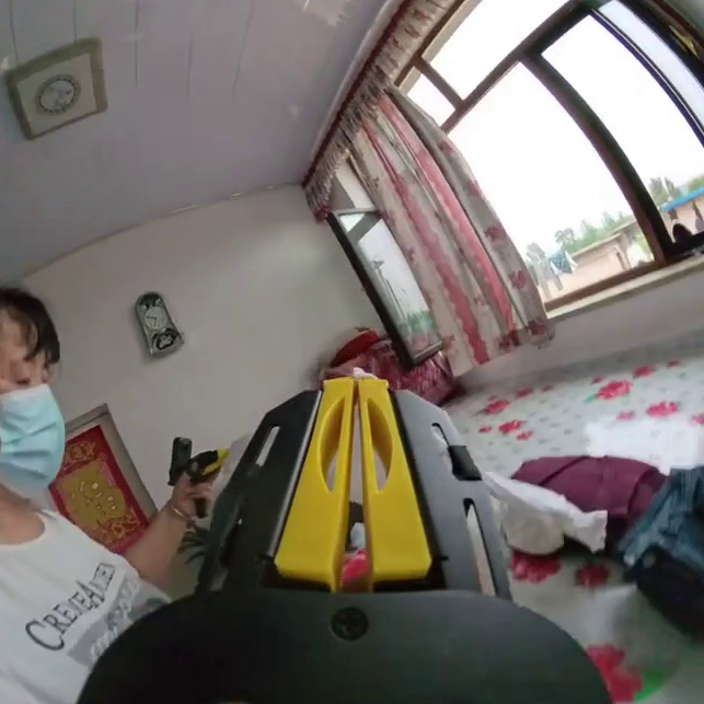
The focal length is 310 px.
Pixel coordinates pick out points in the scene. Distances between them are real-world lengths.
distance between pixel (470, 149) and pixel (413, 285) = 1423 millimetres
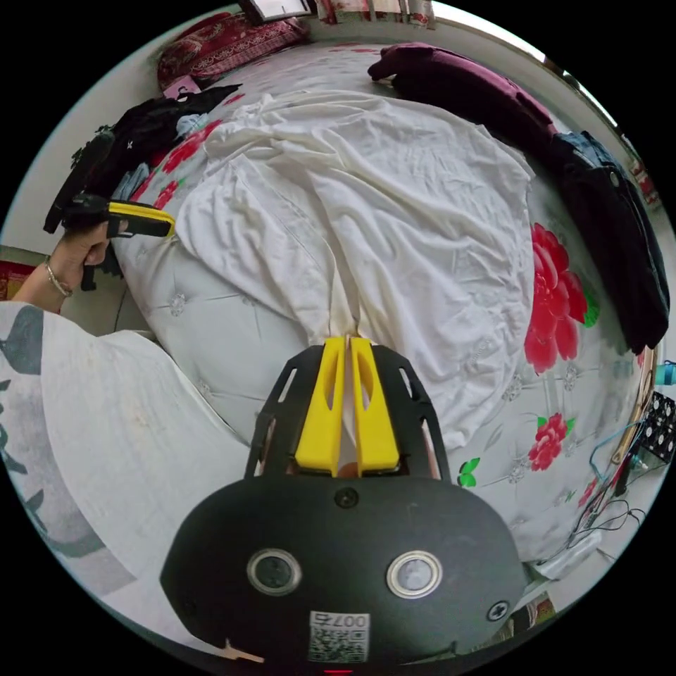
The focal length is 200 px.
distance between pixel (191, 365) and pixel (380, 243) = 314 millimetres
